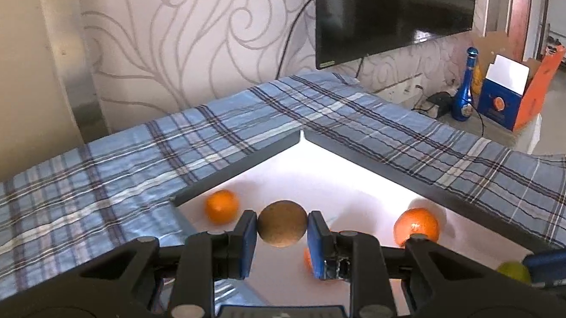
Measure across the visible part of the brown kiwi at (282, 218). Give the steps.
Physical span ≈ 2.3 cm
Edges: (282, 200), (282, 247)
Span in pixels = 247 - 200 = 47 px
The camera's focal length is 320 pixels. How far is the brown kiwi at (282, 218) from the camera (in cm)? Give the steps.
Depth = focal length * physical span / span in pixels = 320 * 2.3 / 47 = 15.7 cm
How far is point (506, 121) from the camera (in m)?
1.158
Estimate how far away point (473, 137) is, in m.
0.414
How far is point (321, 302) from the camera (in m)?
0.222
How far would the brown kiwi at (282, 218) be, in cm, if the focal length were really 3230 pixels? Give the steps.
Depth = focal length * physical span / span in pixels = 3230 * 2.3 / 47 = 158.1 cm
